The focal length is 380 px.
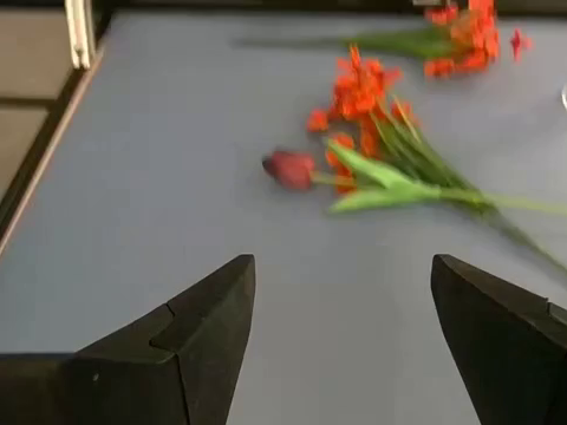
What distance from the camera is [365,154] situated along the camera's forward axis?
0.373 meters

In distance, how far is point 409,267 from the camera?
312 mm

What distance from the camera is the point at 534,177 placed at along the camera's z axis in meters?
0.352

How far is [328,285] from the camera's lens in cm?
30.9

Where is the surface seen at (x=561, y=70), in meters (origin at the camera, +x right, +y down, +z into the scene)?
(0.336, -0.172, 0.431)

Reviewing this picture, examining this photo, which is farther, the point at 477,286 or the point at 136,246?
the point at 136,246

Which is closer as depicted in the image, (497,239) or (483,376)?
(483,376)

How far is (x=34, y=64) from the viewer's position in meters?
0.481

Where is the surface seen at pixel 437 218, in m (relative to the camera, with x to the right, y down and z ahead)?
(0.139, 0.006, 0.335)

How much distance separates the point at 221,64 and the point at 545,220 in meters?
0.386

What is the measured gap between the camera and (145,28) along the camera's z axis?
51.1 cm

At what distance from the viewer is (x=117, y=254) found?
0.335 metres

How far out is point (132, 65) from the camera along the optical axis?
0.471 metres

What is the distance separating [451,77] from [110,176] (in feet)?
1.267

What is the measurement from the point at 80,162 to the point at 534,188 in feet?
1.448

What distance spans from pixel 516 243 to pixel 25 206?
44.1cm

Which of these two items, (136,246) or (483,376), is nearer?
(483,376)

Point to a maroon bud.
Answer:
(289, 168)
